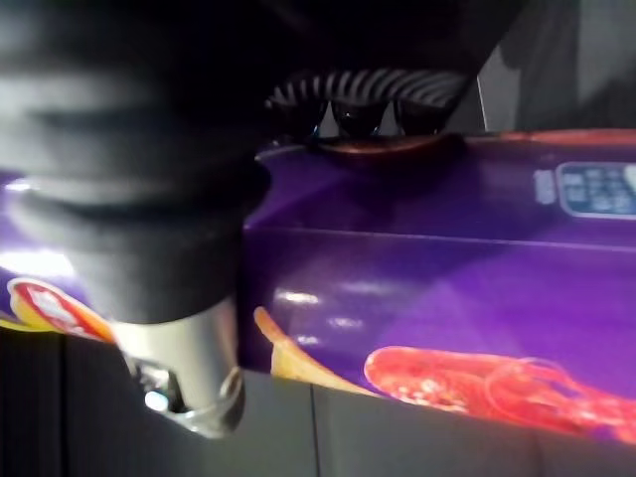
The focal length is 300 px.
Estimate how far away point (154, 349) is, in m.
0.066
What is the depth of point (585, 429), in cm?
6.4
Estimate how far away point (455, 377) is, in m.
0.068
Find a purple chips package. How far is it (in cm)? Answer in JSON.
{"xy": [455, 275], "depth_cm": 6.4}
